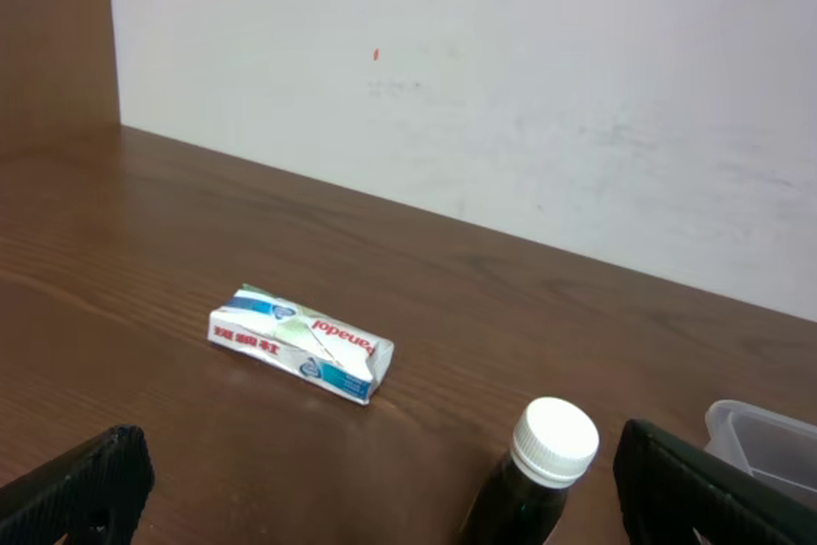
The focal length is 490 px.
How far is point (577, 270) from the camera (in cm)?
55.7
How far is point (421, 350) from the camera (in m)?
0.390
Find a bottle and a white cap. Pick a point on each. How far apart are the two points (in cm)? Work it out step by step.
Bottle: at (521, 500), depth ≈ 19.1 cm
White cap: at (554, 438), depth ≈ 18.3 cm
Offset across the image ≈ 2.9 cm
Depth offset = 19.1 - 18.3 = 0.8 cm
Total distance = √(offset across the image² + depth offset²) = √(2.9² + 0.8²) = 3.0 cm
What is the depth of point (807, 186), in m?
0.489
